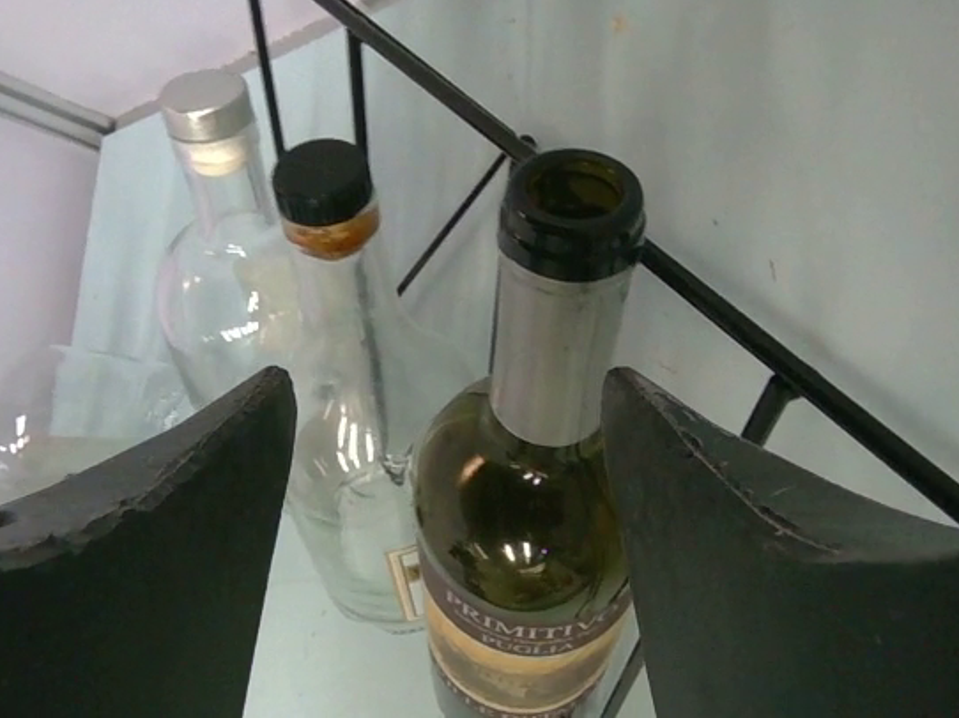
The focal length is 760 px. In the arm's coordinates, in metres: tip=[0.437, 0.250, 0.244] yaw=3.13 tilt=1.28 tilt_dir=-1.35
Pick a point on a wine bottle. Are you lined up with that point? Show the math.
Wine bottle: pixel (517, 524)
Where the gripper would land, going straight down: (536, 408)
Gap right in the image: about -0.023 m
Gap up in the image: about -0.024 m
Image right, in the arm's axes = (cos(yaw), sin(yaw)) = (cos(3.13), sin(3.13)) = (-1.000, 0.012)
Image up, in the arm's axes = (-sin(yaw), cos(yaw)) = (-0.012, -1.000)
Move = gap right * image right + gap up * image up = -0.023 * (-1.000, 0.012) + (-0.024) * (-0.012, -1.000) = (0.023, 0.024) m
Target = tip + move = (0.437, 0.250) + (0.023, 0.024) = (0.460, 0.274) m
Distance to move = sqrt(0.023^2 + 0.024^2) = 0.033 m
Lined up (within 0.02 m)? 0.033 >= 0.02, so no
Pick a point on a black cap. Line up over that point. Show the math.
Black cap: pixel (319, 179)
Where the gripper would land, going straight down: (536, 408)
Gap right in the image: about -0.055 m
Gap up in the image: about 0.067 m
Image right, in the arm's axes = (cos(yaw), sin(yaw)) = (cos(3.13), sin(3.13)) = (-1.000, 0.012)
Image up, in the arm's axes = (-sin(yaw), cos(yaw)) = (-0.012, -1.000)
Move = gap right * image right + gap up * image up = -0.055 * (-1.000, 0.012) + 0.067 * (-0.012, -1.000) = (0.054, -0.068) m
Target = tip + move = (0.437, 0.250) + (0.054, -0.068) = (0.491, 0.182) m
Distance to move = sqrt(0.054^2 + (-0.068)^2) = 0.087 m
Already lined up (within 0.02 m)? 0.087 >= 0.02, so no
